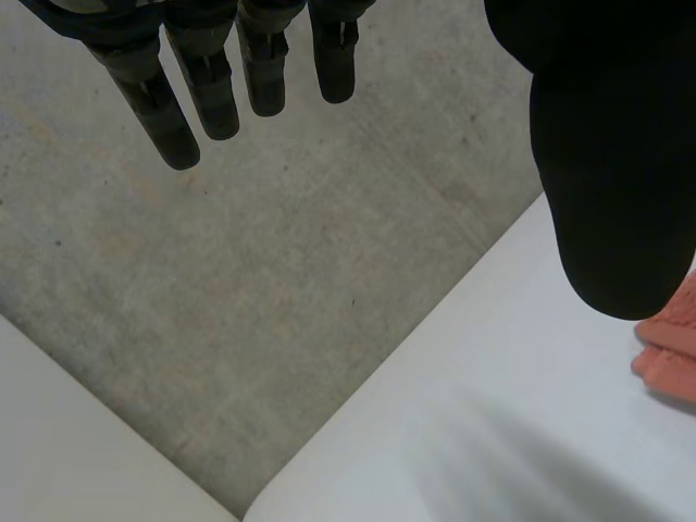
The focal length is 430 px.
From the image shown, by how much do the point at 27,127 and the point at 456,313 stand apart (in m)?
0.660

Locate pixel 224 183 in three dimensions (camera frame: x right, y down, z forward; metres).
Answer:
(-0.186, -0.122, 0.636)

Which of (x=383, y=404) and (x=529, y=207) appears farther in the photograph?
(x=529, y=207)

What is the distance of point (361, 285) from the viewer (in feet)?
2.189

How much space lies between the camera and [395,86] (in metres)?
0.665

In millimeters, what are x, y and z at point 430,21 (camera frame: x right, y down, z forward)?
(128, -385, 669)

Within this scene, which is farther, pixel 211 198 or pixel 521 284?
pixel 211 198

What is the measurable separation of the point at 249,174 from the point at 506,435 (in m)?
0.488

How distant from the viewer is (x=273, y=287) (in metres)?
0.650

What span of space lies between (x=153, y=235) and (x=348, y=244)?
289 mm

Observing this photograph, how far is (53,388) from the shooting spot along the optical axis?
56.0 cm

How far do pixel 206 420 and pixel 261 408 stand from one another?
84 mm

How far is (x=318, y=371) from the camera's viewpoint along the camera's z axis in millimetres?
662

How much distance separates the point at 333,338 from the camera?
2.178ft

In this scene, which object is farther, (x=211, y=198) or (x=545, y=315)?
(x=211, y=198)

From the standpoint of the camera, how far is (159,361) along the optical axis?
2.073ft

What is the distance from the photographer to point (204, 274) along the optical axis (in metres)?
0.637

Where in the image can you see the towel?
[669,352]
